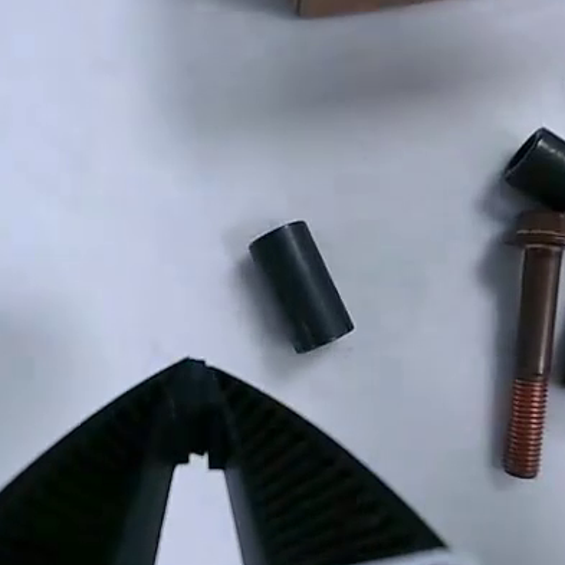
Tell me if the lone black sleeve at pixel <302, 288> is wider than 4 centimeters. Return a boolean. false
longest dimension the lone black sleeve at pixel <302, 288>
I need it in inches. roughly 1.4 inches
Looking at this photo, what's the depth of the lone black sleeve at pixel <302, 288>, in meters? roughly 0.180 meters
